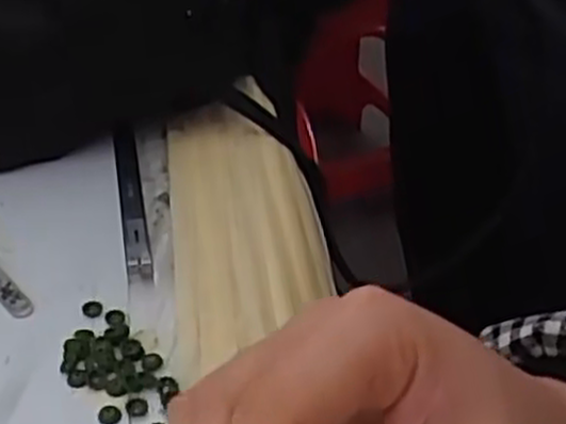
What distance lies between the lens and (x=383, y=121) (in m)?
2.044

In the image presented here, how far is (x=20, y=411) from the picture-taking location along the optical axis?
0.960ft

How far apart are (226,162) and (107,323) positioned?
115mm

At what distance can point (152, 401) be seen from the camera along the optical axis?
0.980 feet

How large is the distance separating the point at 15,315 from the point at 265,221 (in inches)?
4.70

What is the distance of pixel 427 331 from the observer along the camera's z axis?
214 millimetres

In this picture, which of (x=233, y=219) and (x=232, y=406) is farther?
(x=233, y=219)

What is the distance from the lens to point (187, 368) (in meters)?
0.309

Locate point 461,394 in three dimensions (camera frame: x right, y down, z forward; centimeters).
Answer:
(4.4, 4.5, 21.1)

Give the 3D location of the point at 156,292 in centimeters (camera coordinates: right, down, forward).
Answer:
(-5.3, 3.3, 34.6)

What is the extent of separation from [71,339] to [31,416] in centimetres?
3.8

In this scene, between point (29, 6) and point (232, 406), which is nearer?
point (232, 406)

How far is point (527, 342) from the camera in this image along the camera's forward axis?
0.297 meters

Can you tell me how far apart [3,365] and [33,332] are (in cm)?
2.0

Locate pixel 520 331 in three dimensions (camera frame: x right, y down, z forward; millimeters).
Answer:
(82, 42, 299)

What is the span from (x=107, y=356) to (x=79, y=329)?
21mm

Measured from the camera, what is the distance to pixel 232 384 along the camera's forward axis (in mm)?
203

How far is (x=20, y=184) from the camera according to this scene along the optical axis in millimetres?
407

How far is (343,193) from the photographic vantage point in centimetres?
146.1

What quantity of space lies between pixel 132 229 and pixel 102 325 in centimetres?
5.1
